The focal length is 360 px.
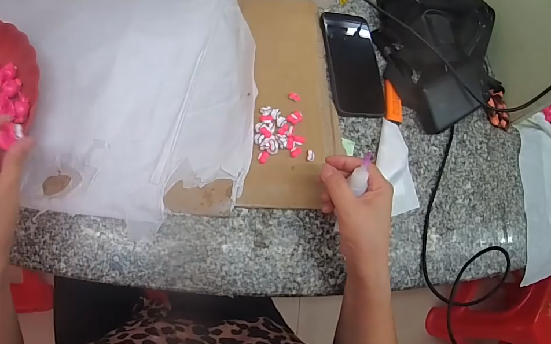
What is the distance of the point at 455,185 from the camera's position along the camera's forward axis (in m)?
0.49

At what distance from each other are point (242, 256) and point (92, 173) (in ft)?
0.64

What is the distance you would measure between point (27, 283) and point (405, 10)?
1.12 metres

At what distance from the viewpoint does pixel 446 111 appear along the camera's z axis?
0.48 metres

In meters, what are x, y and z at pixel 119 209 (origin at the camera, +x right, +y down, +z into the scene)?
(-0.172, 0.045, 0.370)

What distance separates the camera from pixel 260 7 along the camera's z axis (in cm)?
46.8

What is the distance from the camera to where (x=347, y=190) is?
35.1cm

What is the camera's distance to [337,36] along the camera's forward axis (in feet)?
5.50

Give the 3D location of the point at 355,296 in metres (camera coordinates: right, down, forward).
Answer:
(0.092, 0.136, 0.367)

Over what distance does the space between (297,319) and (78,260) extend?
925 mm

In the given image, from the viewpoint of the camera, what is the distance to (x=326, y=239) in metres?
0.42

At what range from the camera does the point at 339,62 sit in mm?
1740

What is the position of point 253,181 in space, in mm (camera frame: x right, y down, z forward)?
(-25, 11, 409)

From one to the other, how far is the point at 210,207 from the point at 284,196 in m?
0.09

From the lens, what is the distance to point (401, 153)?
458 millimetres

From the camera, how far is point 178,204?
381 millimetres
